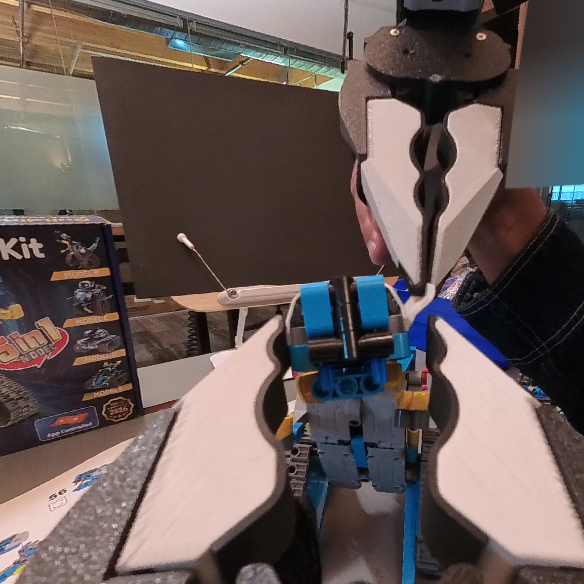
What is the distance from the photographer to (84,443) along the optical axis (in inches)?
17.65

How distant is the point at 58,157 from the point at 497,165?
4.01m

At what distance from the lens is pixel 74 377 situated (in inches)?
17.95

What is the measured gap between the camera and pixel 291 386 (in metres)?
0.53

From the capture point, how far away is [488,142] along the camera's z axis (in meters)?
0.17

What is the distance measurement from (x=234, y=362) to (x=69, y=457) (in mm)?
403

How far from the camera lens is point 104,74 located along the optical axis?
0.55 meters

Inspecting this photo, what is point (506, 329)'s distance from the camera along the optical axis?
28.9 cm

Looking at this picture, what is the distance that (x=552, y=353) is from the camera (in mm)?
276

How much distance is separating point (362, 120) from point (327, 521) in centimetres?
27.5

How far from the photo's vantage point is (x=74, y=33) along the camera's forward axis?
3.90 metres

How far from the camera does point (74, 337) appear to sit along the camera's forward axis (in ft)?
1.47

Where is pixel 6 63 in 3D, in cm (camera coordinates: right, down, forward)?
(-198.6, -158.7, 367.3)

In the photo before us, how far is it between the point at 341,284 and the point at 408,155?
3.36 inches

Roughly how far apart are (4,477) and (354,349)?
1.407ft

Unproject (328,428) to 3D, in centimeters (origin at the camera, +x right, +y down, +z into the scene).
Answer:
(1.9, 7.0, 19.2)

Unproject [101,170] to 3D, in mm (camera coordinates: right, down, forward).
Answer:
(-1453, -916, 3770)
